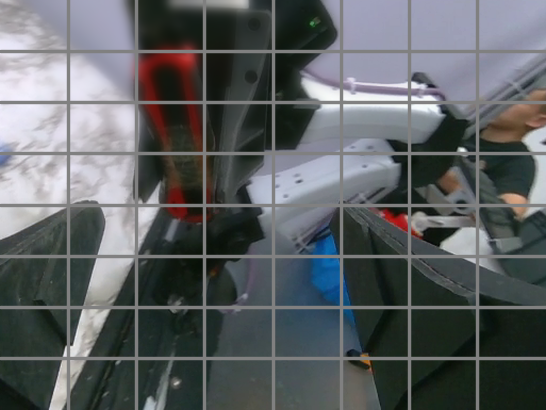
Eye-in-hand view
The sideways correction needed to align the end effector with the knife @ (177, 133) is 2.3 cm to the left.
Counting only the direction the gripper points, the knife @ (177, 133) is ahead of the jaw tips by 6.7 cm.
